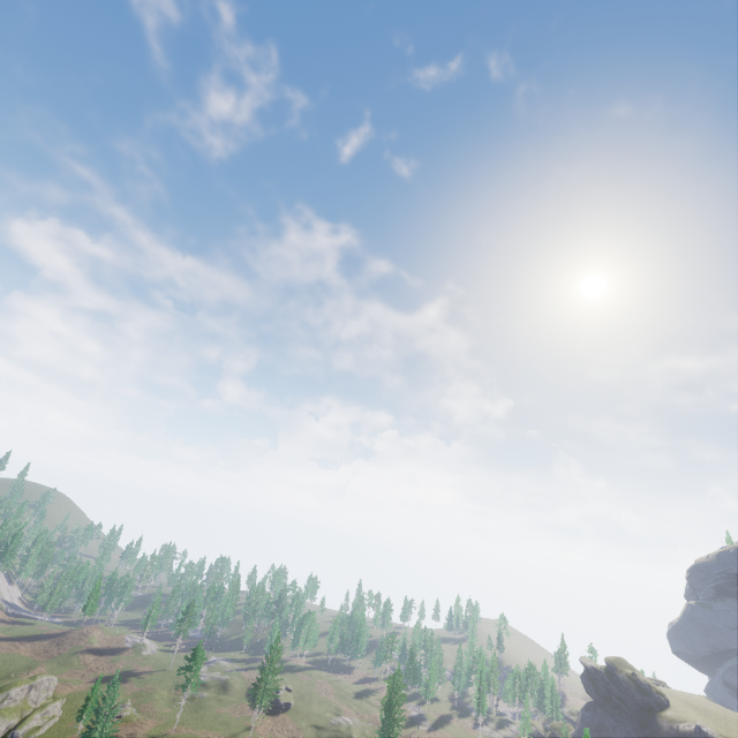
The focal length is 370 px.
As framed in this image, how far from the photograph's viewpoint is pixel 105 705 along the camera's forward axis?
167ft

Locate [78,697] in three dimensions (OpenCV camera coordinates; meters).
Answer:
(-50.69, 57.34, 64.50)

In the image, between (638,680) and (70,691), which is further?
(638,680)

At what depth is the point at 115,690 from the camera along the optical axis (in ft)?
170

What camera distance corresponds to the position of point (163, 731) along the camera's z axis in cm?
5981

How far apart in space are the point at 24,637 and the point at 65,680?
19532 mm

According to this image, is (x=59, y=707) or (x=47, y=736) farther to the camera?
(x=59, y=707)

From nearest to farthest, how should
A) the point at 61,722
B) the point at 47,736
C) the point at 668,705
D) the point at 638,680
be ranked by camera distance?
1. the point at 47,736
2. the point at 61,722
3. the point at 668,705
4. the point at 638,680

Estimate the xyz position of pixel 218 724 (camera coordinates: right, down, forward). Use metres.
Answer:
(-26.61, 62.91, 65.25)

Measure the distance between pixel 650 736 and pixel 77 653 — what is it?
373 ft

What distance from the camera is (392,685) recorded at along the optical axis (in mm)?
69188

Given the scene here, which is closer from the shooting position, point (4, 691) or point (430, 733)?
point (4, 691)

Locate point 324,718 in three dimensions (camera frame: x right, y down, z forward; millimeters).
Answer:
(-9159, 72200, 76125)

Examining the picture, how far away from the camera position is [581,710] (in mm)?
79625

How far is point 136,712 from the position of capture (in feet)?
212

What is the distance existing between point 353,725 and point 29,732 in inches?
2181

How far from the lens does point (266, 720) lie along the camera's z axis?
7100cm

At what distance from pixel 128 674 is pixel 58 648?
1626 centimetres

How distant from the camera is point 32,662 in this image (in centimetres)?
7150

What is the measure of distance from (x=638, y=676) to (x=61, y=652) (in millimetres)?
120651

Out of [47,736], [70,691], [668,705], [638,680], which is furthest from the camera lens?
[638,680]

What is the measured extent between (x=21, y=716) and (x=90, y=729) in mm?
14023

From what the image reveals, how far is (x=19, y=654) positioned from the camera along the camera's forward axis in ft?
238
